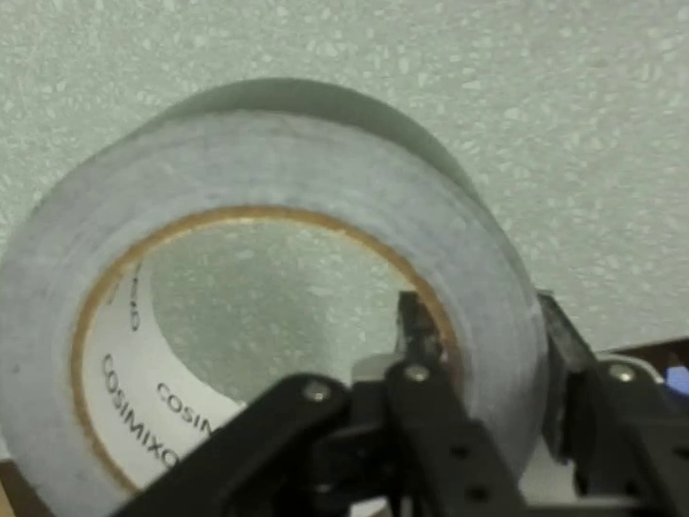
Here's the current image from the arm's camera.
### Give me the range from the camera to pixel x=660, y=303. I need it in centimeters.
30.8cm

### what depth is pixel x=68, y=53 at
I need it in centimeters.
26.1cm

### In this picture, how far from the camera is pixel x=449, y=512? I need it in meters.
0.085m

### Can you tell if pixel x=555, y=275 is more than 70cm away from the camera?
no

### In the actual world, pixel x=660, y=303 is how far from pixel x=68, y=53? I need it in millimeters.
264mm

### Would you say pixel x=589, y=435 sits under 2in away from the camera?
no

